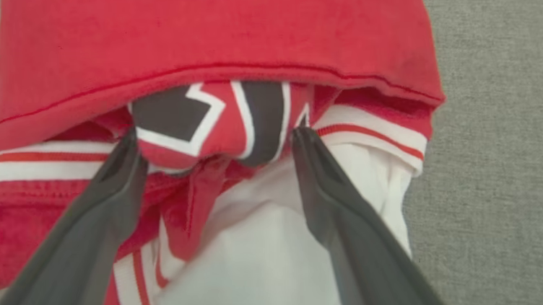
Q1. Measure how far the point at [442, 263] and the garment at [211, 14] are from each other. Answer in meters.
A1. 0.141 m

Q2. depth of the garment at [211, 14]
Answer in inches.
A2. 3.7 in

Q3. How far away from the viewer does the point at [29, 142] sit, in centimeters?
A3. 10.0 cm

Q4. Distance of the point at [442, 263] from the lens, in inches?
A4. 6.5 in

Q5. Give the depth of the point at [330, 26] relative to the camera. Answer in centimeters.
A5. 10.2 cm

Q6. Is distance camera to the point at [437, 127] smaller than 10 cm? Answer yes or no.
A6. no

